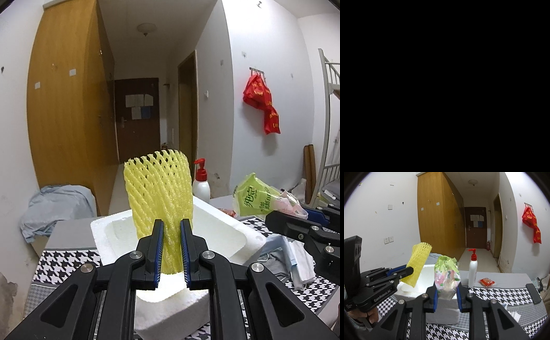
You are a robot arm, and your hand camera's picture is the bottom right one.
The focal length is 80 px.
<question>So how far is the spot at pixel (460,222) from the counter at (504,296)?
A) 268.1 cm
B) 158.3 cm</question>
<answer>A) 268.1 cm</answer>
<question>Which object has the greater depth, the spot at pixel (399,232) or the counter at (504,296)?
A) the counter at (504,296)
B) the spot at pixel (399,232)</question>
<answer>B) the spot at pixel (399,232)</answer>
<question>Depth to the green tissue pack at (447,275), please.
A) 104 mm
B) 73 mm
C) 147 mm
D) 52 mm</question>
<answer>A) 104 mm</answer>
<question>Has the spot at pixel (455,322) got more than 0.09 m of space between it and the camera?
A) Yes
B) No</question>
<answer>A) Yes</answer>
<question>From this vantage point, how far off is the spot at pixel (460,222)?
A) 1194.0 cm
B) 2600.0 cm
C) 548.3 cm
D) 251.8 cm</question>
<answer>D) 251.8 cm</answer>
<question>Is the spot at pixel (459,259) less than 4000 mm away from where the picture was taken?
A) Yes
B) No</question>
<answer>A) Yes</answer>
